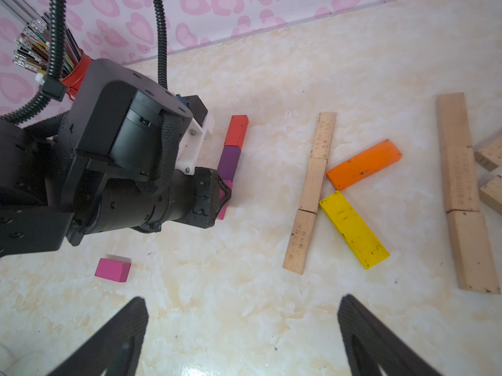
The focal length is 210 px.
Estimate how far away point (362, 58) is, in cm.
35.8
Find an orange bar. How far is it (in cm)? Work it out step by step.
Location: (384, 154)
Opposite edges: (358, 154), (370, 175)
Apparent size = √((370 − 358)² + (175 − 154)²) = 24 px
Actual size ≈ 3.1 cm
Distance from the camera = focal length × actual size ÷ apparent size = 210 × 3.1 ÷ 24 = 27.1 cm
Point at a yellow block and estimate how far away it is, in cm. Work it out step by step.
Location: (359, 237)
Opposite edges: (343, 237), (363, 221)
Apparent size = √((363 − 343)² + (237 − 221)²) = 26 px
Actual size ≈ 3.0 cm
Distance from the camera = focal length × actual size ÷ apparent size = 210 × 3.0 ÷ 26 = 24.2 cm
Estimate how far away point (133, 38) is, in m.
0.587
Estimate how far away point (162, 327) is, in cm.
31.1
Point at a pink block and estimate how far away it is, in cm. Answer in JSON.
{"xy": [112, 269], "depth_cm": 35.9}
